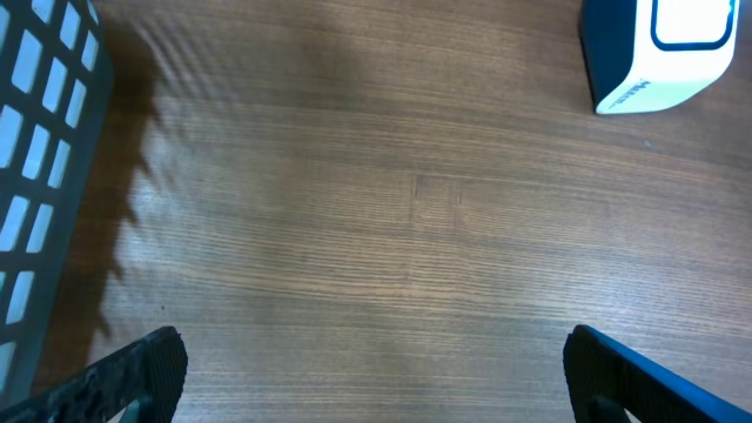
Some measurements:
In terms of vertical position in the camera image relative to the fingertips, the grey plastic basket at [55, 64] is further up.
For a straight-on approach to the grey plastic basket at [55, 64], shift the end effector 16.5 cm to the left and 5.5 cm up.
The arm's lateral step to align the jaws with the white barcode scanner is 20.3 cm to the right.
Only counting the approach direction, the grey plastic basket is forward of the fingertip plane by 13.7 cm.
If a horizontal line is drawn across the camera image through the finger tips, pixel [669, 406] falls below it.
